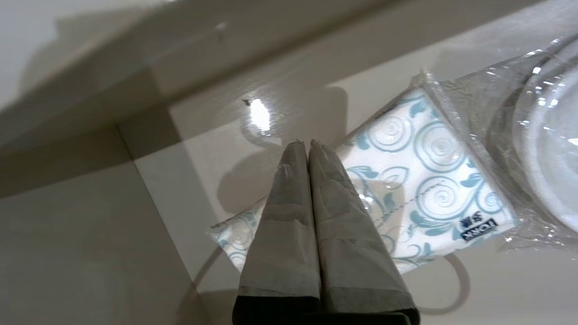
If I'm looking through this camera, how far away is pixel (542, 170)?
A. 8.5cm
B. 4.1cm
C. 17.4cm
D. 2.0cm
-> C
From where this photo was taken, how far away is pixel (135, 188)?
A. 30.8cm
B. 56.0cm
-> A
Pixel (171, 109) vs pixel (437, 227): how much deeper into the scene is the first?
A. 3.0cm
B. 7.8cm
C. 4.9cm
D. 12.6cm
-> B
hey which is further back, pixel (186, 260) or pixel (551, 141)
A. pixel (186, 260)
B. pixel (551, 141)
-> A
I want to know how far pixel (149, 160) is from the camera.
A. 103.0cm
B. 16.9cm
C. 30.8cm
D. 56.4cm
-> C
Distance between pixel (135, 188) and pixel (542, 170) please
A. 5.2cm
B. 30.5cm
C. 16.9cm
D. 9.4cm
-> B
